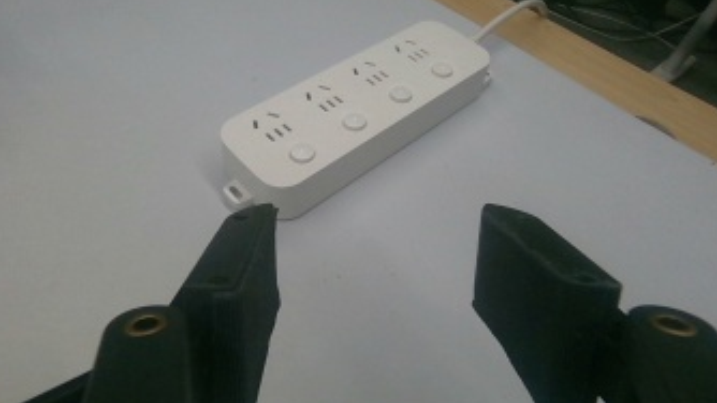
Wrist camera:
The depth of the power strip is 28.0 centimeters.
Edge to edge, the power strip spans 7.3 centimeters.
